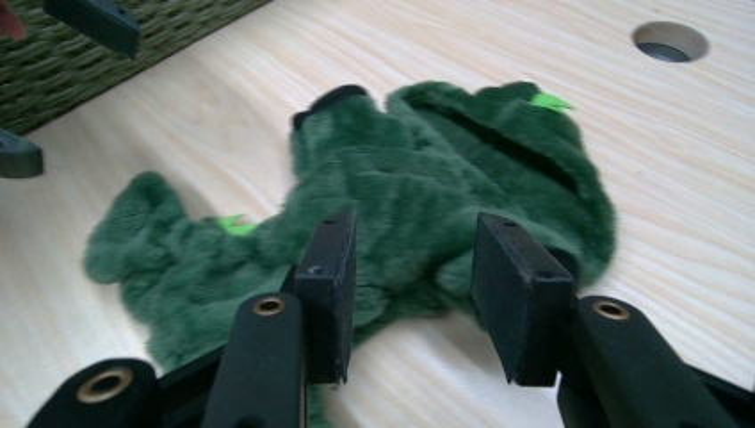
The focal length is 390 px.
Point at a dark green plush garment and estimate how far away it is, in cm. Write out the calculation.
Pixel: (426, 179)
Opposite edges: (99, 281), (587, 153)
Size in the image = √((587 − 99)² + (281 − 153)²) = 505 px
Physical size ≈ 25.1 cm
Depth = focal length × physical size ÷ size in the image = 390 × 25.1 ÷ 505 = 19.4 cm
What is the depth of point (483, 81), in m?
0.274
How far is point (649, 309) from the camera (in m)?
0.181
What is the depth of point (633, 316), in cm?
6.5
